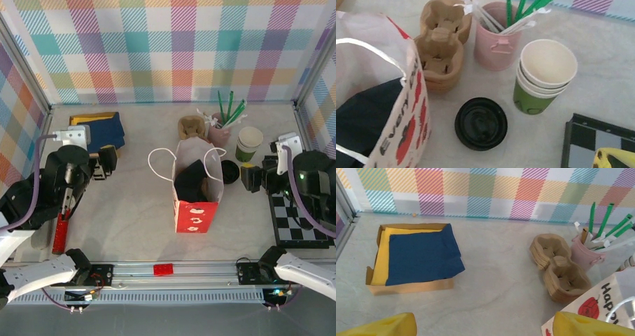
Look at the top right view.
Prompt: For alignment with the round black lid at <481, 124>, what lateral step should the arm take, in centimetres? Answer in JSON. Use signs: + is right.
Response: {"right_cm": 4.4}

